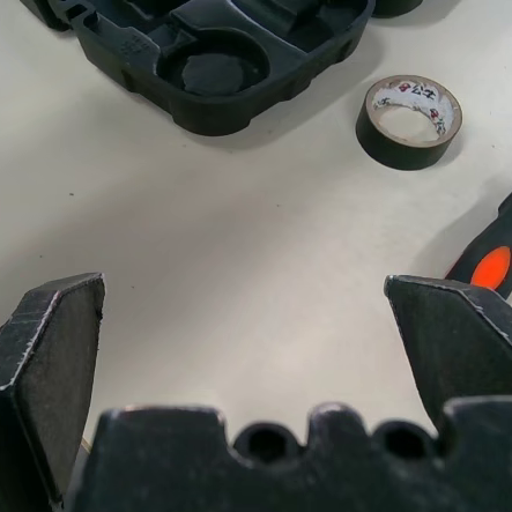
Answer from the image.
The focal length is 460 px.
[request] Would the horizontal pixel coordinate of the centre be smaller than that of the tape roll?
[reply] yes
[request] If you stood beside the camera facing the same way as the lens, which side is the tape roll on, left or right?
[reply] right
